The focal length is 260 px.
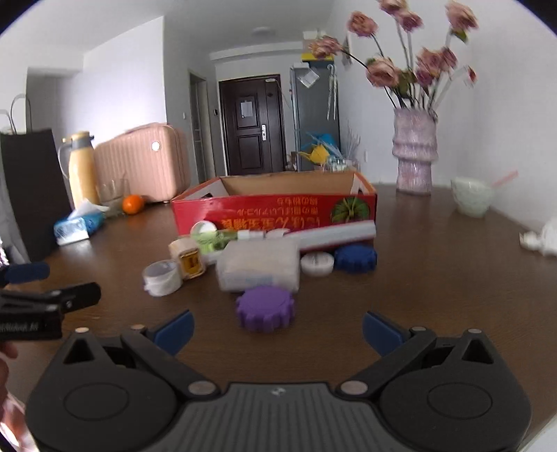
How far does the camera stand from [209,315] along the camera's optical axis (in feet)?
0.782

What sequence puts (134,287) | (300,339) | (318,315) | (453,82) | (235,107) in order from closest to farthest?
(300,339) < (318,315) < (134,287) < (453,82) < (235,107)

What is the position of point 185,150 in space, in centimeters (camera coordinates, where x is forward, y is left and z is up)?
(73.3, 29.5, 31.8)

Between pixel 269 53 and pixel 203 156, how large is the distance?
7.537 ft

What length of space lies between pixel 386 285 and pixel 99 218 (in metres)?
0.672

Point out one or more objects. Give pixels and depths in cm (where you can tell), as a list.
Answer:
- white tape roll (163, 278): 26.6 cm
- open red cardboard box (274, 205): 37.4 cm
- blue gear-shaped lid (354, 258): 29.0 cm
- clear plastic container (259, 266)
- purple gear-shaped lid (266, 307): 21.9 cm
- small white lid (316, 264): 29.9 cm

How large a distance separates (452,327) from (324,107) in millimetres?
3157

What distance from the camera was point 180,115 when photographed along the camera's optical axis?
9.137ft

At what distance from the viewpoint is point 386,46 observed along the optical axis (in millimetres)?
1021

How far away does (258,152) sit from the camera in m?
4.630

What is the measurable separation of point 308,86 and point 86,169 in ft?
9.155

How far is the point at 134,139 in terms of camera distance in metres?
0.612

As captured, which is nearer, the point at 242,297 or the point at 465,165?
the point at 242,297

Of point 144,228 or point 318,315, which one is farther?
point 144,228

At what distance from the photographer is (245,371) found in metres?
0.176

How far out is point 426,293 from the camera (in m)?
0.238

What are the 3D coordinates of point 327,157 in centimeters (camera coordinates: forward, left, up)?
(250.6, -48.9, 95.8)

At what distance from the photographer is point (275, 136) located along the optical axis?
449.1 cm
